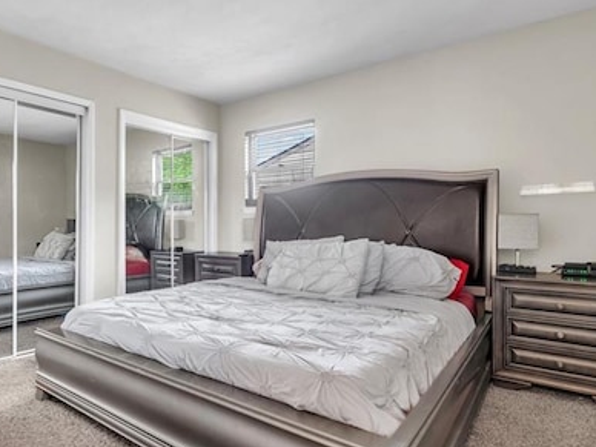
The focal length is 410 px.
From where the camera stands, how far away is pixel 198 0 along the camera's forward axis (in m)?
2.82

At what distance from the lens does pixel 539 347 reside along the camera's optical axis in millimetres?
2968

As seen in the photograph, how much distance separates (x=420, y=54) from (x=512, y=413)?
9.64 feet

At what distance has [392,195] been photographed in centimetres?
377

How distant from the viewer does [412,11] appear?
320cm

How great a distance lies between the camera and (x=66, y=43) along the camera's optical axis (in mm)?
3273

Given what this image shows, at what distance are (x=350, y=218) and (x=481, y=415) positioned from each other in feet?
6.04

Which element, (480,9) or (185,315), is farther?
(480,9)

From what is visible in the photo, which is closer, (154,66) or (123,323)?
(123,323)

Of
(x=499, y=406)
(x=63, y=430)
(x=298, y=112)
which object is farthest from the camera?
(x=298, y=112)

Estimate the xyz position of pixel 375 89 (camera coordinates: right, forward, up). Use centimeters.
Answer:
(69, 416, 127)

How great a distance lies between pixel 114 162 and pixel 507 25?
11.5ft

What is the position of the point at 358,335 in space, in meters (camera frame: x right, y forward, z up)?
(0.26, 1.92, -0.51)

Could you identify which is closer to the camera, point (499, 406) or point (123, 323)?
point (123, 323)

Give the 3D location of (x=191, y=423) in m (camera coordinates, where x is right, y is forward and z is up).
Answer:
(-0.45, 1.63, -0.84)

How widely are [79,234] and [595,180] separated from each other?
4.16 m

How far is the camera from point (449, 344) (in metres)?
2.26

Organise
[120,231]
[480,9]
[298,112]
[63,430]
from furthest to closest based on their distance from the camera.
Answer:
[298,112]
[120,231]
[480,9]
[63,430]

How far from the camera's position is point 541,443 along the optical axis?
2.28 m

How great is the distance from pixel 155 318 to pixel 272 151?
310 cm

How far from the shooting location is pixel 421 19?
333 centimetres

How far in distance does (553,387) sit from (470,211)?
130cm

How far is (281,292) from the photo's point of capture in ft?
9.98
